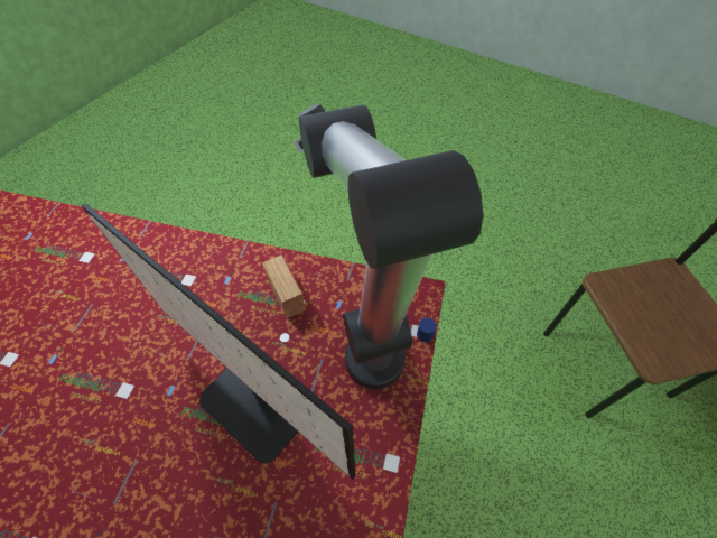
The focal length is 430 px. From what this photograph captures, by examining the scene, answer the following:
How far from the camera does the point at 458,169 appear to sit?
418 millimetres

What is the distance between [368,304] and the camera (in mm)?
652

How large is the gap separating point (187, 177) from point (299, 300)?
192.8cm

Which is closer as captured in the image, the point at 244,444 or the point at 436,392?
the point at 244,444

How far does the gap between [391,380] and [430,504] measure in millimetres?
950

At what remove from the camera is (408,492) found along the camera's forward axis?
2.712ft

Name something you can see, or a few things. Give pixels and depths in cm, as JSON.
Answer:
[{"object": "monitor", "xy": [226, 389], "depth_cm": 93.4}, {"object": "block", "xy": [283, 286], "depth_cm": 100.5}, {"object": "cylinder", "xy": [426, 330], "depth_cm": 97.0}]

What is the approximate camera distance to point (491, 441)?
5.653ft

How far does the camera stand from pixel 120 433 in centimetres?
89.3

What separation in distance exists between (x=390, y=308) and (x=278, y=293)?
0.439 metres

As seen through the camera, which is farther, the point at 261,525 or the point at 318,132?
the point at 261,525

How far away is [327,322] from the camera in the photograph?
103.8cm

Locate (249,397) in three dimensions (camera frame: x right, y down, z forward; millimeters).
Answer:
(-236, 277, 924)

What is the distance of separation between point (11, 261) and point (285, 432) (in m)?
0.895

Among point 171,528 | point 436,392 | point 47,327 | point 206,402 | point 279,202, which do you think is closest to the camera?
point 171,528

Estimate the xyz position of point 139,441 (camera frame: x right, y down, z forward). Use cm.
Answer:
(-45.3, 35.5, 88.4)

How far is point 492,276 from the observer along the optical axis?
7.138 ft

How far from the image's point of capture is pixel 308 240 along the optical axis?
231.5 centimetres
